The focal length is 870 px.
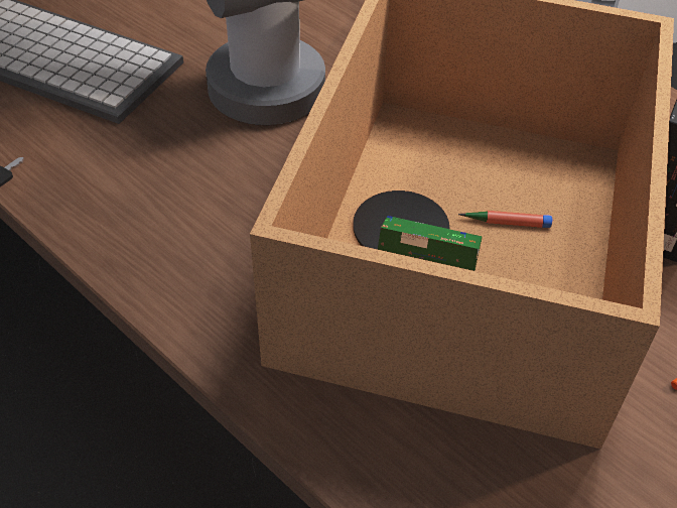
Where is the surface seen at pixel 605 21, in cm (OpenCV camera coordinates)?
(26.9, -23.3, 86.3)

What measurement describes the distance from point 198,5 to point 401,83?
12.88 inches

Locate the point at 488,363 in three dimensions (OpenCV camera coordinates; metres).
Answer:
(0.117, 0.086, 0.680)

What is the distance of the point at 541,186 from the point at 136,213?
0.42 m

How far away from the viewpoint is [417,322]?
66.7cm

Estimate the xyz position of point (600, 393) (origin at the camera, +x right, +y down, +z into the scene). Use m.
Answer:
(0.204, 0.108, 0.667)

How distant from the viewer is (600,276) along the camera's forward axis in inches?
33.26

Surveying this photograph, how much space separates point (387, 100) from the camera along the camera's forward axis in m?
1.01

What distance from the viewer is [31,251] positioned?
5.890 ft

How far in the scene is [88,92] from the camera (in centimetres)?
99.8

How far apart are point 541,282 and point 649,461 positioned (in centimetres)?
20.1

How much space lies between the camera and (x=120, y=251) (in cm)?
86.1

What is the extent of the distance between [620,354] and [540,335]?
0.193 ft

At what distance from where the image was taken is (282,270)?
668 millimetres

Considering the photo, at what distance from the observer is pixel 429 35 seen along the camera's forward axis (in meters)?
0.94

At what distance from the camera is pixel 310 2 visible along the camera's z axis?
1.16 m

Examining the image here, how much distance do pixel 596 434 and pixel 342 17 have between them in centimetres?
66.3

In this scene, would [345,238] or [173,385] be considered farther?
[173,385]

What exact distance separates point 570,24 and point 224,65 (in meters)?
0.39
